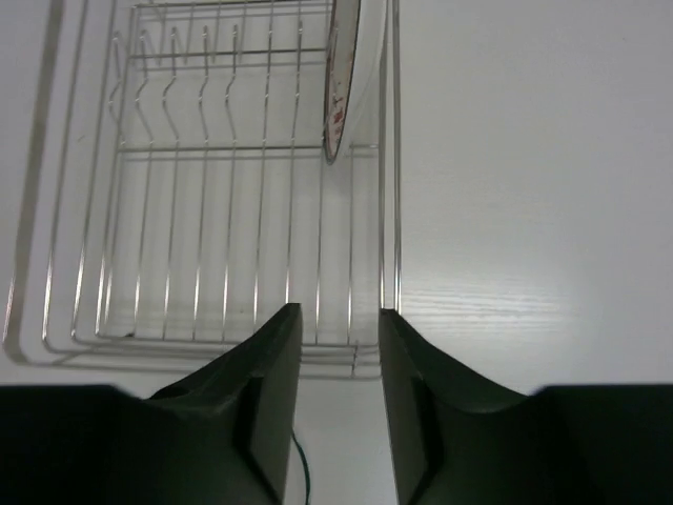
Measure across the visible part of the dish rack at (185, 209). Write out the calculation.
Physical size ≈ 41.7 cm
Edge pixels: (26, 177), (397, 192)
Size in the image = √((397 − 26)² + (192 − 177)²) = 371 px
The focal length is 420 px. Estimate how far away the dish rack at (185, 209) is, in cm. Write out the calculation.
Distance from the camera = focal length × physical size / size in the image = 420 × 41.7 / 371 = 47.2 cm
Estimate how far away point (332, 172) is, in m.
0.43
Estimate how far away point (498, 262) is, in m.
0.40
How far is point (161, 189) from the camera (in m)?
0.45
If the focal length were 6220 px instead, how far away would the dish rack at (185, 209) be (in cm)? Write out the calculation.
Distance from the camera = focal length × physical size / size in the image = 6220 × 41.7 / 371 = 699.1 cm
